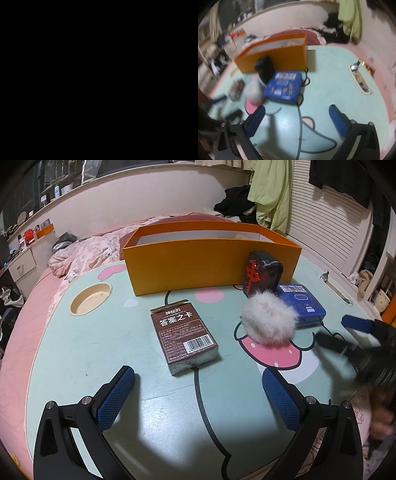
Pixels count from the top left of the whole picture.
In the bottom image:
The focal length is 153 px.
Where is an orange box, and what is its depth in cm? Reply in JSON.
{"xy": [210, 263], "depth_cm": 17.1}
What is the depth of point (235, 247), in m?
0.16
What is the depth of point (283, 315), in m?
0.13
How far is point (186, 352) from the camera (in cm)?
10.9
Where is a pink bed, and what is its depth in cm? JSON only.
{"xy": [82, 256], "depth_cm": 48.6}
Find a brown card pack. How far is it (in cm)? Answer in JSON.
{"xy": [184, 337], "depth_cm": 11.8}
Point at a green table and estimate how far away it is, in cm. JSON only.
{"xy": [98, 347], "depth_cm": 13.3}
